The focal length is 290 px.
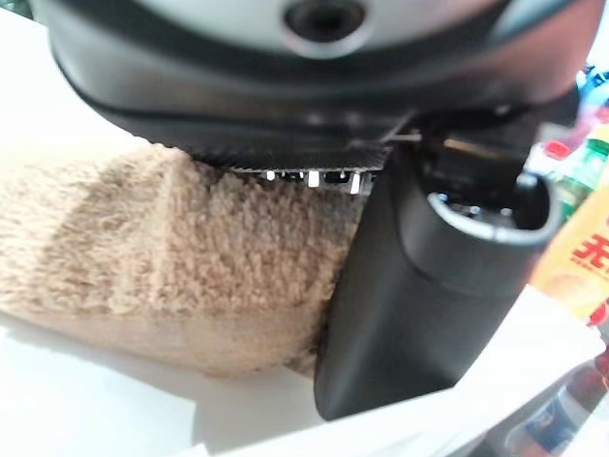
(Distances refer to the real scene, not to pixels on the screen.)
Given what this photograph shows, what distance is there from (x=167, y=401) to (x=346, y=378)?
70 mm

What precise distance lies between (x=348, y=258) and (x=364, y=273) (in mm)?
10

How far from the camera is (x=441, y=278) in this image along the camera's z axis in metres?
0.058

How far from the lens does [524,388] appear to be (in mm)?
141

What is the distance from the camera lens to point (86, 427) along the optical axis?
0.359 ft

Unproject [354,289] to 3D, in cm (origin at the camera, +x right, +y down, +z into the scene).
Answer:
(1.3, 1.6, 7.6)

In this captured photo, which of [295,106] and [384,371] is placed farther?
[384,371]

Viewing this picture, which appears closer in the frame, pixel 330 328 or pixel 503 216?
pixel 503 216

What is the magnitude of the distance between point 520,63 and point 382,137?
25 millimetres

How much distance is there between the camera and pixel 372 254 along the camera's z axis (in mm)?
69

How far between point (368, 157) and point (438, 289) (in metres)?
0.038

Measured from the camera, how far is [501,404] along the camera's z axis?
0.125 metres

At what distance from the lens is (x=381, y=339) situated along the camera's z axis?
7.4 centimetres

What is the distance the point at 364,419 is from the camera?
0.288 ft

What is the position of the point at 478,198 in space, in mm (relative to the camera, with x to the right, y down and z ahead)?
(36, -6, 60)

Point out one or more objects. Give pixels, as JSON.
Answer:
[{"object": "cloth", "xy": [167, 259]}]

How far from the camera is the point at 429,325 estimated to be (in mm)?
67

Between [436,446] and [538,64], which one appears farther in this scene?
[436,446]
